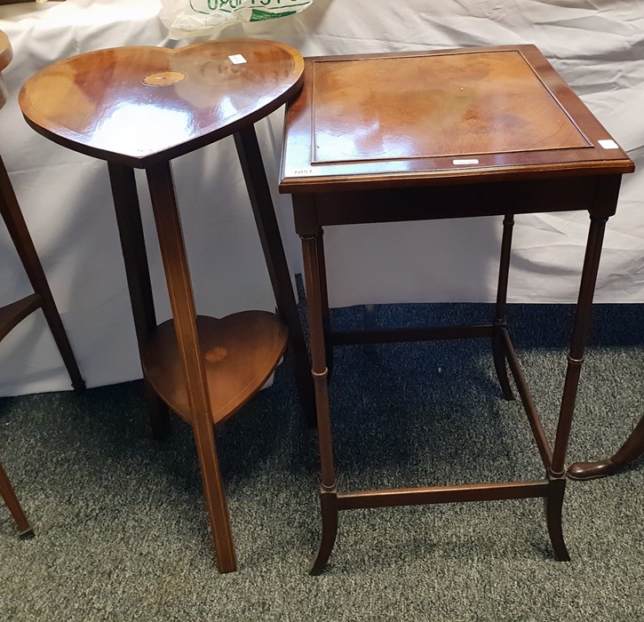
Tell me how far into the scene the rectangular mahogany table top near (440,123) sits, measured from the camera. Use a full sentence. -> Seen from the camera, the rectangular mahogany table top near (440,123) lies at a depth of 1.41 meters.
how far between the rectangular mahogany table top near (440,123) and the spot at pixel (83,214)
Use a full sentence. -> The spot at pixel (83,214) lies at a distance from the rectangular mahogany table top near (440,123) of about 0.75 meters.
From where this photo was taken, how far away is the mahogany tapered leg near (192,357)? Use a full sentence. -> The z-distance from the camera to the mahogany tapered leg near (192,357) is 1.53 meters.
Depth estimate for the heart-shaped table top near (160,98), please. Use a full sentence. -> In camera coordinates, the heart-shaped table top near (160,98) has a depth of 1.44 meters.
